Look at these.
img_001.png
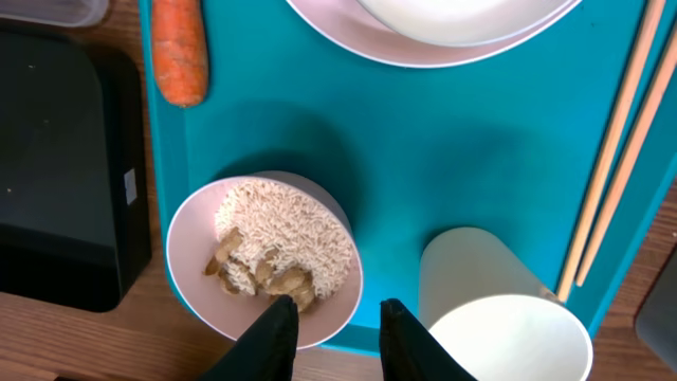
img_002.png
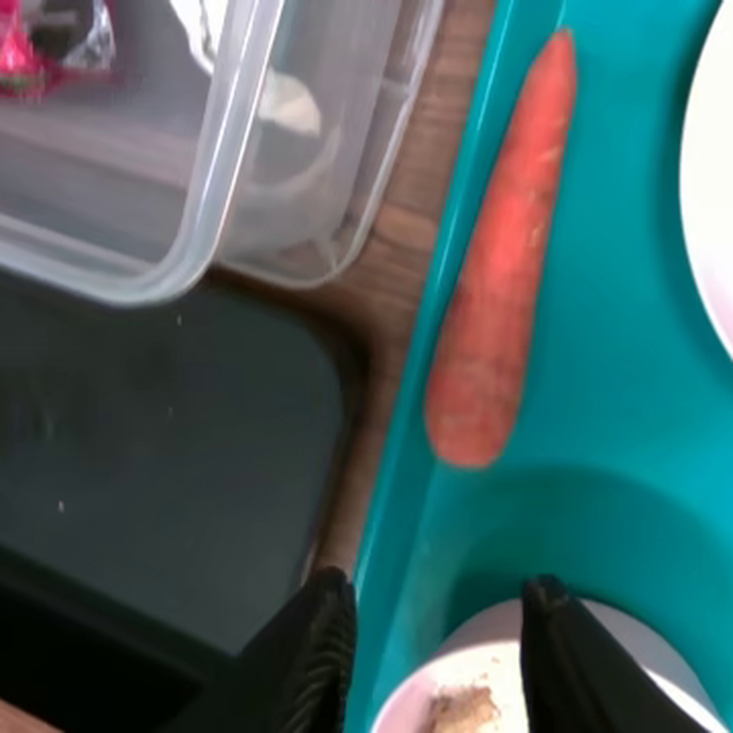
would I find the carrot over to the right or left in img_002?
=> right
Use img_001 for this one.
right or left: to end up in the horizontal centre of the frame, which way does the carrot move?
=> right
